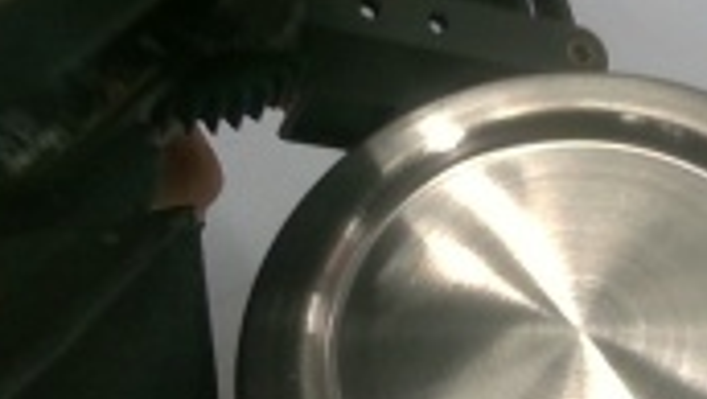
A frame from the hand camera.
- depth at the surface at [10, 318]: 7.3 centimeters
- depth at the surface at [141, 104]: 11.6 centimeters
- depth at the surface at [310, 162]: 32.3 centimeters
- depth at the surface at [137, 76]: 11.3 centimeters
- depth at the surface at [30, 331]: 7.0 centimeters
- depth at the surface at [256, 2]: 11.5 centimeters
